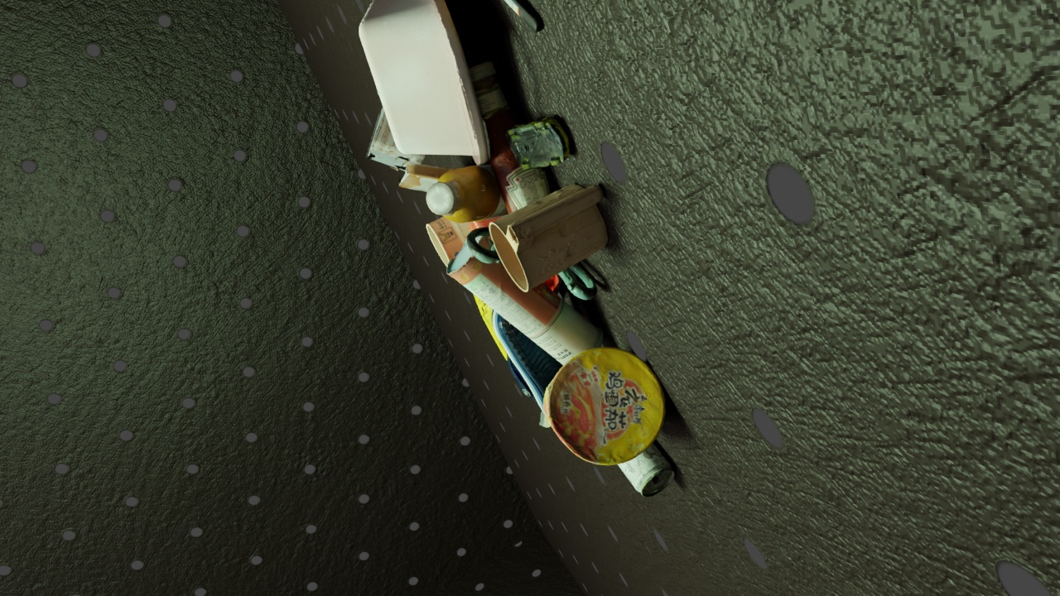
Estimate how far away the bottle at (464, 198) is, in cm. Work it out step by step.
Opposite edges: (425, 196), (501, 196)
True size parallel to the image plane ~ 9.3 cm
Size in pixels = 501 - 425 = 76 px
Focal length ~ 760 px
Distance from the camera = focal length * true size / size in pixels = 760 * 9.3 / 76 = 93.0 cm
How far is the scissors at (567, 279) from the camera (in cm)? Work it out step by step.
Opposite edges: (461, 252), (606, 286)
True size parallel to the image plane ~ 17.9 cm
Size in pixels = sqrt((606 - 461)**2 + (286 - 252)**2) = 149 px
Distance from the camera = focal length * true size / size in pixels = 760 * 17.9 / 149 = 91.3 cm
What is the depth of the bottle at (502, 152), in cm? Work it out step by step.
Opposite edges: (480, 63), (531, 203)
True size parallel to the image plane ~ 17.4 cm
Size in pixels = sqrt((531 - 480)**2 + (203 - 63)**2) = 149 px
Distance from the camera = focal length * true size / size in pixels = 760 * 17.4 / 149 = 88.8 cm
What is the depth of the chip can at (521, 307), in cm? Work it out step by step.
Opposite edges: (459, 250), (586, 350)
True size parallel to the image plane ~ 20.8 cm
Size in pixels = sqrt((586 - 459)**2 + (350 - 250)**2) = 162 px
Distance from the camera = focal length * true size / size in pixels = 760 * 20.8 / 162 = 97.6 cm
